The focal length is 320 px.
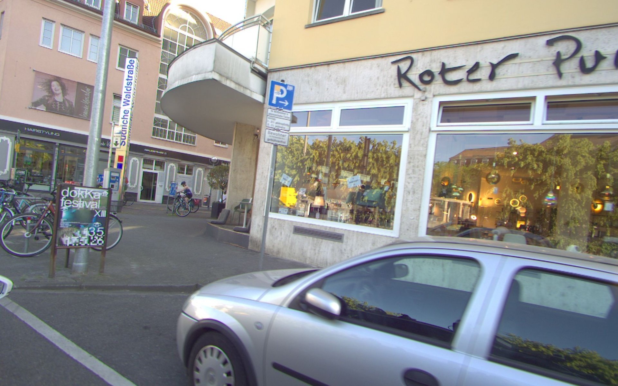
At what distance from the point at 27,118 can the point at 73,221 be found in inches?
761

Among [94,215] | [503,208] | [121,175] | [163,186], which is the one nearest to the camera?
[94,215]

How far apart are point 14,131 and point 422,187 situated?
883 inches

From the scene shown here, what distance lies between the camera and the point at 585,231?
29.1 feet

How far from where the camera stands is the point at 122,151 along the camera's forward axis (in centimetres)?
1305

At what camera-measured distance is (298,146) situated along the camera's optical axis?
8700mm

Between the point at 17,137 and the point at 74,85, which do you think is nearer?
the point at 17,137

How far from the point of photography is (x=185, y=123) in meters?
11.5

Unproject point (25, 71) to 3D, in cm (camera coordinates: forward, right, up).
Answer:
(1799, -1614, 708)

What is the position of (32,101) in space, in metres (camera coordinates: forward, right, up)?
(18.25, -15.97, 5.55)

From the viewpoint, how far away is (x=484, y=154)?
9.70 meters

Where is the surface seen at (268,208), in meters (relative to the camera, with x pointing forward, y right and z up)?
(7.67, -1.02, -0.16)

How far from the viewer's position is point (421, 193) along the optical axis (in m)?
5.88

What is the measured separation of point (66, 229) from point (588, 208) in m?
12.0

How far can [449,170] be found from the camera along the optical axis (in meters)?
10.7

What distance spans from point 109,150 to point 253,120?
17.3 ft

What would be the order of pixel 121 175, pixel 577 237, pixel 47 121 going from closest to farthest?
pixel 577 237 < pixel 121 175 < pixel 47 121

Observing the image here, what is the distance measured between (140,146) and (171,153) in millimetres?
2047

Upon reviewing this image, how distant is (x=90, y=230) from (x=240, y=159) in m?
5.93

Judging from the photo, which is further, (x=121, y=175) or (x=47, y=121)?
(x=47, y=121)

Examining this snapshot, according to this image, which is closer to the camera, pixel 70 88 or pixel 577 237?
pixel 577 237

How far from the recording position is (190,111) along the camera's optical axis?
31.8 ft

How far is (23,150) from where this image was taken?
18303 millimetres
